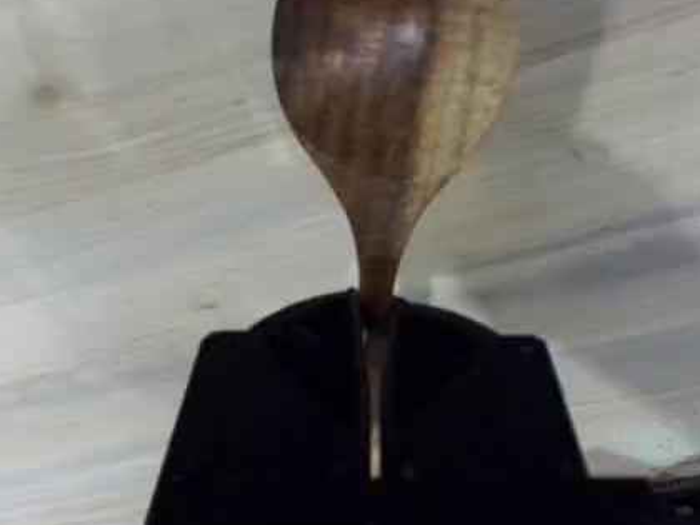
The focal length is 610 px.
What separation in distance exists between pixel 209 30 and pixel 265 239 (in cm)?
10.2

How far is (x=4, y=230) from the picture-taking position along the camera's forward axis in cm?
32.9

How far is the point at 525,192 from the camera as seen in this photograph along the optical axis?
0.935 feet

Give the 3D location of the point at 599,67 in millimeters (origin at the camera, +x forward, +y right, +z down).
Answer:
(258, 107, -84)

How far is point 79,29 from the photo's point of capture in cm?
27.9

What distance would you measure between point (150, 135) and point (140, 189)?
0.029 m

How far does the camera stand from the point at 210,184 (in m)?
0.303

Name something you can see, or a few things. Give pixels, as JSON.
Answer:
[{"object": "slim handle", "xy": [374, 322]}, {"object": "oval bowl", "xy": [394, 54]}]

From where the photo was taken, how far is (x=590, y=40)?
0.833 feet

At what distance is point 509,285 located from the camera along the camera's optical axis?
1.005 feet

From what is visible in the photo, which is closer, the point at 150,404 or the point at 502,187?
the point at 502,187

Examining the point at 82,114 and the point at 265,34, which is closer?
the point at 265,34

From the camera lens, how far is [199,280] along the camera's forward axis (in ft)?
1.074

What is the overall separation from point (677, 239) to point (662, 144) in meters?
0.048

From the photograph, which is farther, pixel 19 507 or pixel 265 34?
pixel 19 507

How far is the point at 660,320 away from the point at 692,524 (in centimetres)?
12.2

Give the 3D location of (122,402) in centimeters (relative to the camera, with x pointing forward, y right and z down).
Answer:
(36.8, -13.5, 8.3)

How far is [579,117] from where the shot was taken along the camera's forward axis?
0.879 feet
